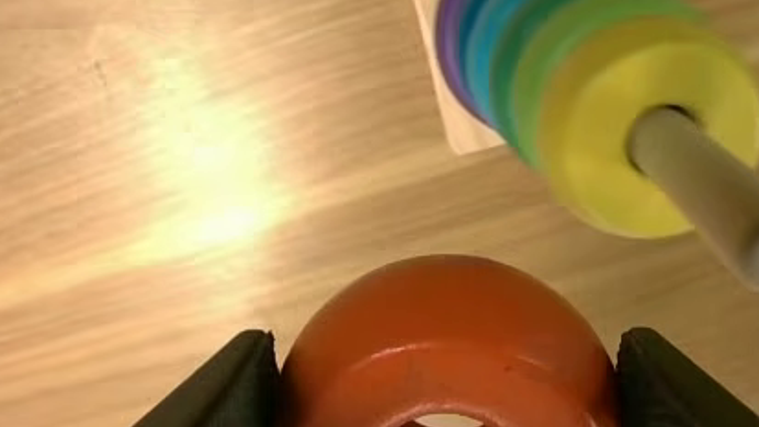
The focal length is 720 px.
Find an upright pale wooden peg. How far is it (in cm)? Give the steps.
Pixel: (726, 199)
Endpoints: (698, 232), (749, 170)
Span in the image = sqrt((749 - 698)^2 + (232 - 170)^2) = 80 px
Physical span ≈ 1.3 cm
Distance = focal length * physical span / span in the image = 720 * 1.3 / 80 = 11.7 cm
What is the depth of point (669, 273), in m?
0.322
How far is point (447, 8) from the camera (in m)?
0.240
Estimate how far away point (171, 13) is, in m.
0.269
